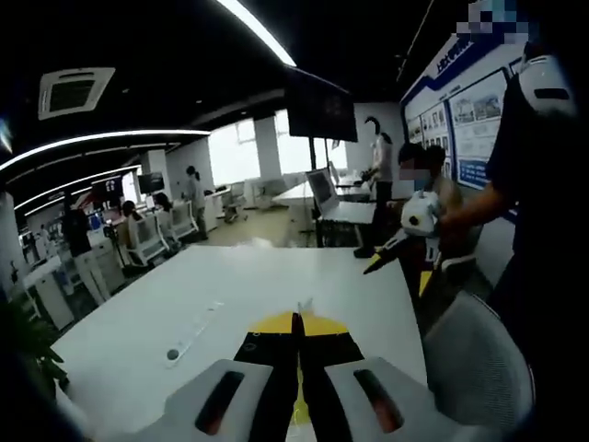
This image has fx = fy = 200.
The depth gap between the table at [277, 275] and the farther point at [432, 138] is 5.3 feet.
From the viewpoint of this photo, the yellow square silicone block at [320, 323] is 0.3 feet away.
The Euclidean distance from the table at [277, 275] to the thin white strip at [196, 330] measures 1.2 feet.
Measured from the camera, the point at [167, 139] is 15.6 feet away.
In this image, the depth of the point at [207, 353] is roughly 1.2 feet.
The estimated depth of the thin white strip at [196, 330] from the camera is 1.5 feet.
The camera is separated from the point at [335, 153] by 14.7 feet.
The distance from the point at [246, 110] to the yellow square silicone block at [320, 323] is 16.8 feet.
